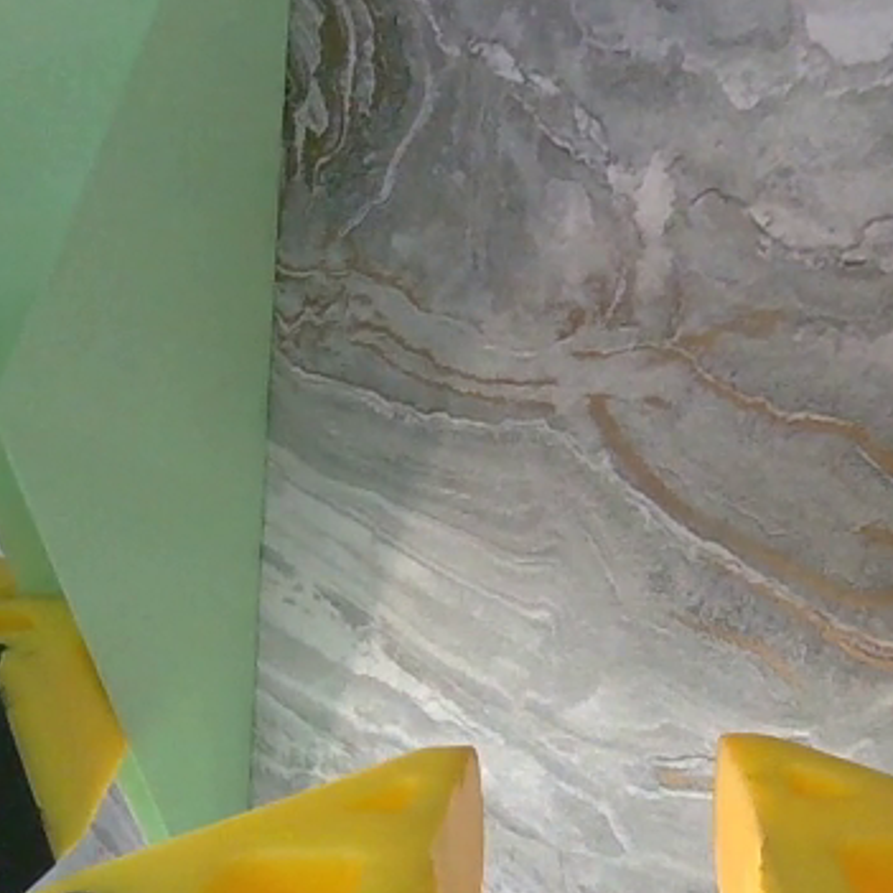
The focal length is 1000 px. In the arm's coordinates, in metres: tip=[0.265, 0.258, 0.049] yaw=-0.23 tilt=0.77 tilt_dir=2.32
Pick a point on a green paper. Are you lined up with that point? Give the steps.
Green paper: at (108, 431)
Spot straight below the gripper: (773, 695)
Gap right in the picture ≈ -0.102 m
Gap up in the picture ≈ 0.031 m
Picture right, in the arm's axes = (cos(yaw), sin(yaw)) = (cos(-0.23), sin(-0.23)) = (0.974, -0.228)
Picture up, in the arm's axes = (-sin(yaw), cos(yaw)) = (0.228, 0.974)
Move = gap right * picture right + gap up * picture up = -0.102 * (0.974, -0.228) + 0.031 * (0.228, 0.974) = (-0.092, 0.053) m
New position = tip + move = (0.265, 0.258) + (-0.092, 0.053) = (0.173, 0.311) m
Length of the move = sqrt((-0.092)^2 + 0.053^2) = 0.106 m
Lined up (within 0.02 m)? 0.106 >= 0.02, so no
